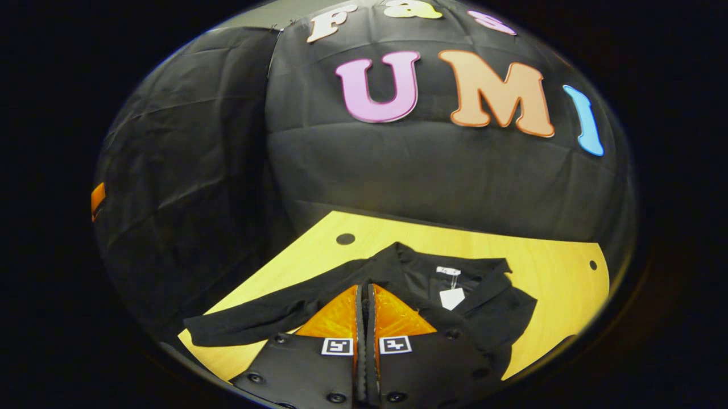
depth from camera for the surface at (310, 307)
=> 29.4 cm
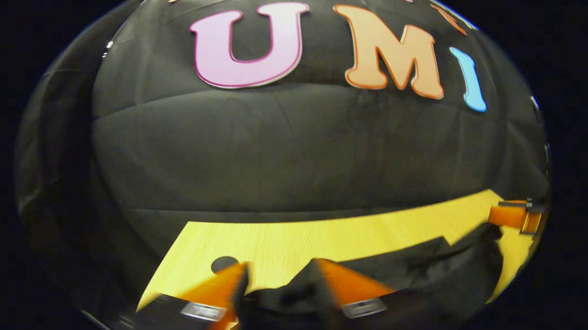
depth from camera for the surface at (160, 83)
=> 32.7 cm
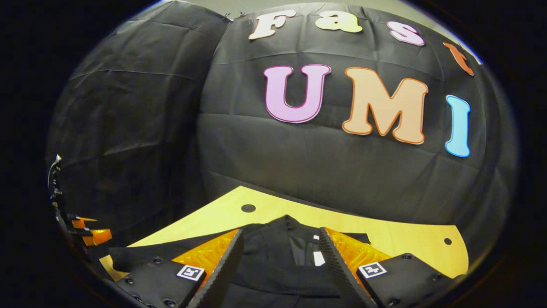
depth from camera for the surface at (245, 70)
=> 75.0 cm
